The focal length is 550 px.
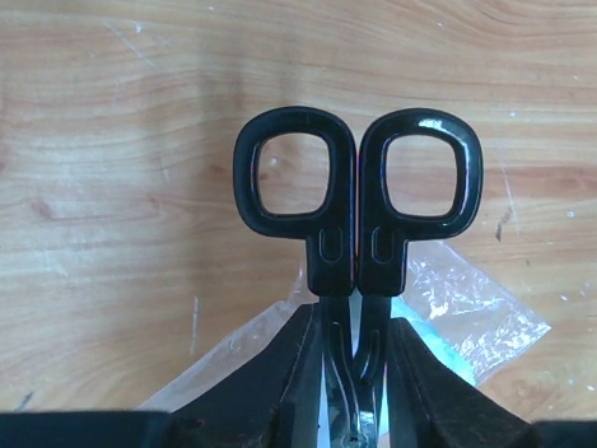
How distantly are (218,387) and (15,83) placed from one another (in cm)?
14.3

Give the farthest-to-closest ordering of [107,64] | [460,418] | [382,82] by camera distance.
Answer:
[382,82], [107,64], [460,418]

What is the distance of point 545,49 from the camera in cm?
22.9

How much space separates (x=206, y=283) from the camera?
212 millimetres

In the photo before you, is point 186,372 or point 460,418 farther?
point 186,372

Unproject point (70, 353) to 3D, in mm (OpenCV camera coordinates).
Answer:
(-82, 47, 205)

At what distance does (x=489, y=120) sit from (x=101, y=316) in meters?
0.172

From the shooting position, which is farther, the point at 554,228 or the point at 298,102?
the point at 554,228

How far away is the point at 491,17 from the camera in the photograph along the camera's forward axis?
22.1cm

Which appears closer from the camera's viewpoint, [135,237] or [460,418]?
[460,418]

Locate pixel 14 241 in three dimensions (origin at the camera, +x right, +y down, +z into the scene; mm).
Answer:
(-95, 6, 196)

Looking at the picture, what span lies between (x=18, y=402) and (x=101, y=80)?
11.7cm

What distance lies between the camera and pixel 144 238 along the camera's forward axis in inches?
8.06

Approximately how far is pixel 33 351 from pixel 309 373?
143 mm

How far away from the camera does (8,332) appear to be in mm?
199

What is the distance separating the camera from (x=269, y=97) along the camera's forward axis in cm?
20.7

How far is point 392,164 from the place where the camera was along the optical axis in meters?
0.221

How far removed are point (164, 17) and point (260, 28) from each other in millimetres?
32

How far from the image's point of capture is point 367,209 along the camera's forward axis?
13.7 centimetres

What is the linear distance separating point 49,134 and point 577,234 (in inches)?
8.77

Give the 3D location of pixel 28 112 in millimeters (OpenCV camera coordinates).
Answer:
(-87, -36, 191)

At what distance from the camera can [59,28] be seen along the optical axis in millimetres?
189

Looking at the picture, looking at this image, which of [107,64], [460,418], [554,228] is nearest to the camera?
[460,418]
